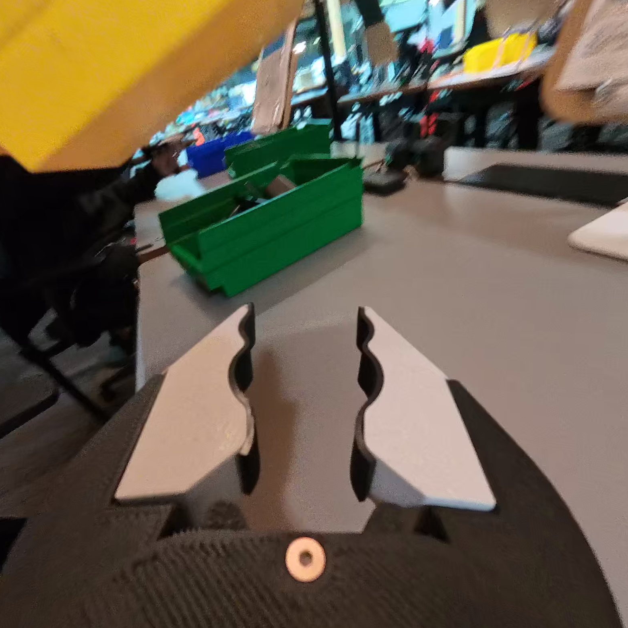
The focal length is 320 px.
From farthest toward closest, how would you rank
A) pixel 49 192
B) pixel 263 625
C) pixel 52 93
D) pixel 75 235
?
pixel 75 235, pixel 49 192, pixel 52 93, pixel 263 625

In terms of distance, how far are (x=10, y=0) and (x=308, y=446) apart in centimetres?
32.8

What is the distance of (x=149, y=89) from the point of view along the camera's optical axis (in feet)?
0.801

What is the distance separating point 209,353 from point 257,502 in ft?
0.541

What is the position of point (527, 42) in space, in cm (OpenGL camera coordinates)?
(105.6, 132.7, -172.0)

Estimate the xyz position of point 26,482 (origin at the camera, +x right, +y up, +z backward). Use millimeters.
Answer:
(-1130, -668, -1212)

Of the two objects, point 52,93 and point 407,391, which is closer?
point 407,391

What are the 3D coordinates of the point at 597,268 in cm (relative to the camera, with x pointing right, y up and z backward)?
(28.0, 4.3, -33.0)

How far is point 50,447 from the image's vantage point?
4.388 ft

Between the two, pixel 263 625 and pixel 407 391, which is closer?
pixel 263 625

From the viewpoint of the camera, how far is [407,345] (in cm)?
10.6

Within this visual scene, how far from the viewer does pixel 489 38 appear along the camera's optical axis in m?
2.714

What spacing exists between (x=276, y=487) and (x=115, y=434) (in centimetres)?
17.7

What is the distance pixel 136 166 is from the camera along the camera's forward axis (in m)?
1.312

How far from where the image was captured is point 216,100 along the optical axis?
16.390 ft

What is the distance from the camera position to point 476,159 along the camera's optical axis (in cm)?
69.5

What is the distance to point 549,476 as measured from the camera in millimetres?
188

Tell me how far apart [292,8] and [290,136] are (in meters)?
0.612

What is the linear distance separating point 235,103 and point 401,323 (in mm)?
5738

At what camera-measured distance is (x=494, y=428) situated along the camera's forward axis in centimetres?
7.6

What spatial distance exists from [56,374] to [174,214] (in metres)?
0.642

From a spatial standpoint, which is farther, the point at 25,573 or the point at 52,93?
the point at 52,93

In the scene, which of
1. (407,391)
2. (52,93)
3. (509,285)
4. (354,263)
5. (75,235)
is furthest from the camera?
(75,235)
